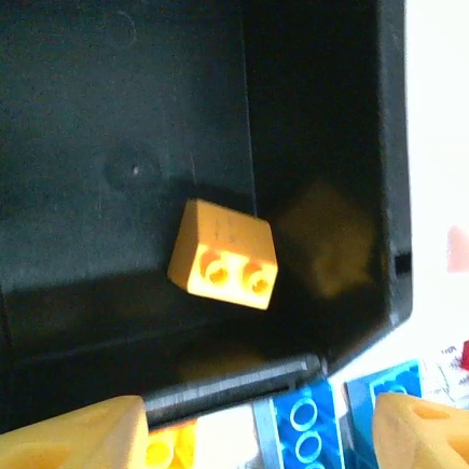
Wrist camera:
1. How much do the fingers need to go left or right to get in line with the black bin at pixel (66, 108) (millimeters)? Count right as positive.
-66
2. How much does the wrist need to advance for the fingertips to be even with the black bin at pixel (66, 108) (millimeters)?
81
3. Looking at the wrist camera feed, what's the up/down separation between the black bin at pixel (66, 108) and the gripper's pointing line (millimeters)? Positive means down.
-56
